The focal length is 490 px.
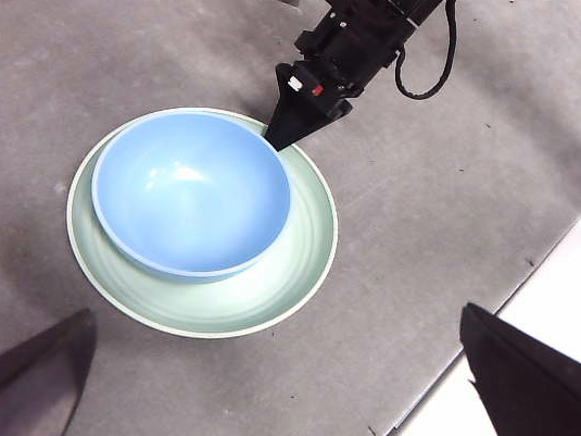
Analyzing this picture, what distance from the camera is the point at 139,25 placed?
0.484 m

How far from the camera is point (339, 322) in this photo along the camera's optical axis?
0.379 m

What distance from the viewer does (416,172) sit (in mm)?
475

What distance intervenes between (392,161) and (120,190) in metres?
0.252

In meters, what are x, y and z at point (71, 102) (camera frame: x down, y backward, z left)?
(-0.099, -0.419, 0.188)

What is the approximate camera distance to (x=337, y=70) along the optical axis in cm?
37.2

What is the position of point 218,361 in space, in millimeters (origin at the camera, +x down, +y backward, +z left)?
(99, -342, 49)

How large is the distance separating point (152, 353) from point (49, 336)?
24.2cm

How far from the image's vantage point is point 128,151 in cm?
35.7

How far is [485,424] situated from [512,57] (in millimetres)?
444

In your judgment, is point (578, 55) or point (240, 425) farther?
point (578, 55)

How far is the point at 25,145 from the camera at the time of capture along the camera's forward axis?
38.8 centimetres

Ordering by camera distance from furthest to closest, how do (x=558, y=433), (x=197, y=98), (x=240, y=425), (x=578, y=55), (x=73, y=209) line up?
1. (x=578, y=55)
2. (x=197, y=98)
3. (x=73, y=209)
4. (x=240, y=425)
5. (x=558, y=433)

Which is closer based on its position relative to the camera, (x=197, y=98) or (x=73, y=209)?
(x=73, y=209)

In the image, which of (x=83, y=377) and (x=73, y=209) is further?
(x=73, y=209)

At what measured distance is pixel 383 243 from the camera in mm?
425

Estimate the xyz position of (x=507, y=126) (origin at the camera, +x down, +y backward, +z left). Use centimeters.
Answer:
(-10.0, -54.1, -23.6)

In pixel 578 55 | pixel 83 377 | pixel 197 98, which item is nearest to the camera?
pixel 83 377

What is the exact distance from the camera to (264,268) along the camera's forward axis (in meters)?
0.376

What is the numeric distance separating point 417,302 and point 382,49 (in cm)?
20.0

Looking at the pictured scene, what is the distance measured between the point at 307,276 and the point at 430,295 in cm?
10.9

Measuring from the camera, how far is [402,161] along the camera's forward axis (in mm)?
477

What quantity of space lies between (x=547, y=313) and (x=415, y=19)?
0.270 m
